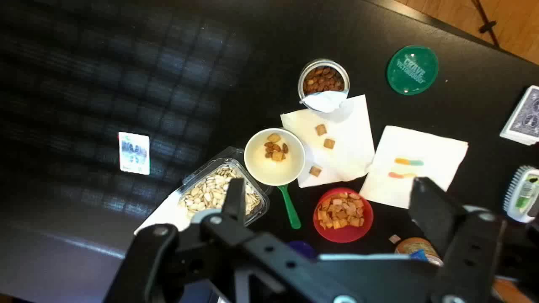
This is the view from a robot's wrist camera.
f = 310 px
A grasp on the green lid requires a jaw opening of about 86mm.
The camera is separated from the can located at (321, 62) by 536mm.
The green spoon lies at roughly 670mm from the camera.
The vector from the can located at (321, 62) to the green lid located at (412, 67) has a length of 166mm.
